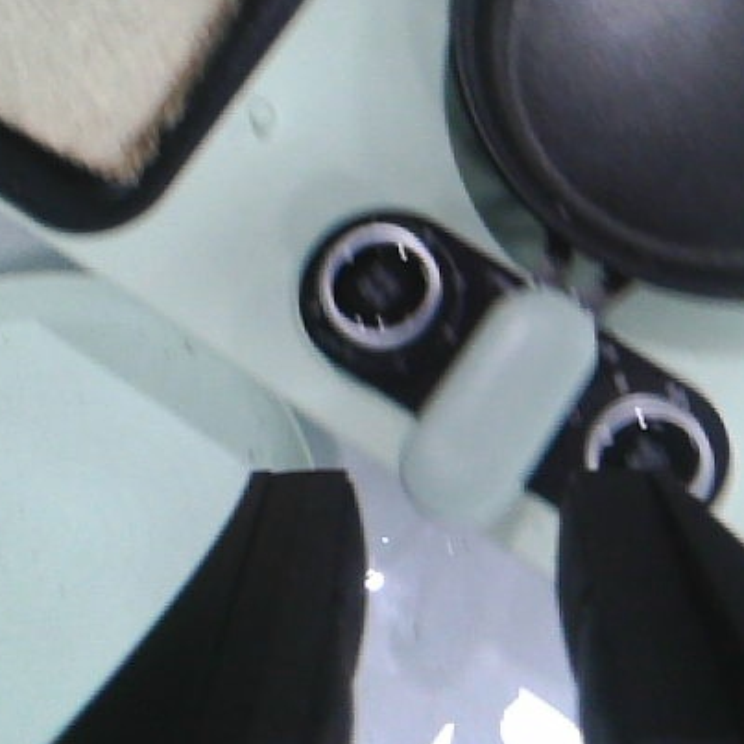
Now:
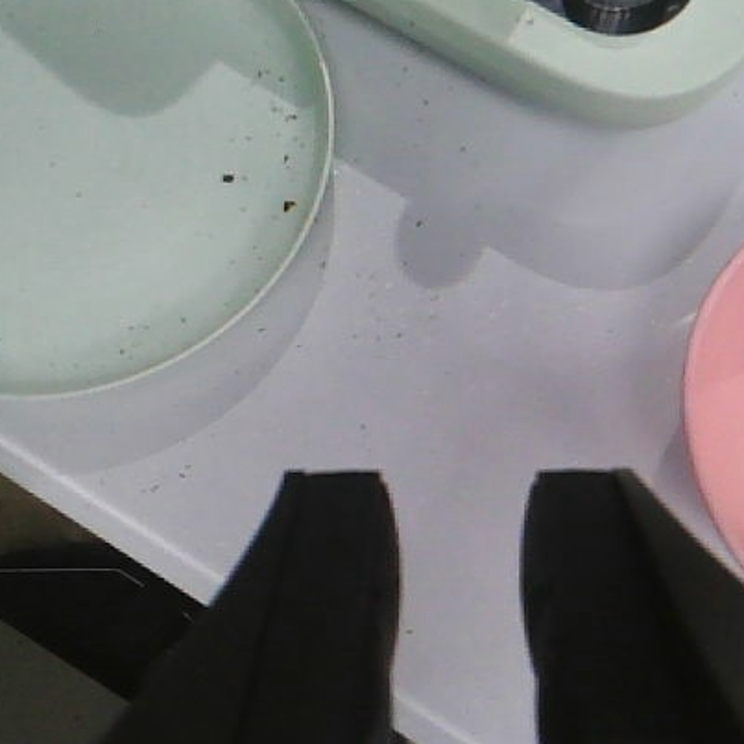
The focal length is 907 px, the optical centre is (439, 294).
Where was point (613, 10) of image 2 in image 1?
hidden
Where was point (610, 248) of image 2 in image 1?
hidden
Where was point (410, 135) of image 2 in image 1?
[409, 527]
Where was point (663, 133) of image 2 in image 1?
hidden
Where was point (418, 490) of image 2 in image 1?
out of view
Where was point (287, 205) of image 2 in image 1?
hidden
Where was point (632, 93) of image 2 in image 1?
hidden
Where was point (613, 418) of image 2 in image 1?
out of view
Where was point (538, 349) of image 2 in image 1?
out of view
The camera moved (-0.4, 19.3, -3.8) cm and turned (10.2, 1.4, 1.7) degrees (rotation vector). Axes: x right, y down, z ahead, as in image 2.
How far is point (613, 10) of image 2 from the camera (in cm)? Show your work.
Same point in image 1: hidden, so can't triangulate
Depth by eye ≈ 27.7 cm
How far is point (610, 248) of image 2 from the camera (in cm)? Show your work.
Same point in image 1: hidden, so can't triangulate
Depth by eye ≈ 32.1 cm
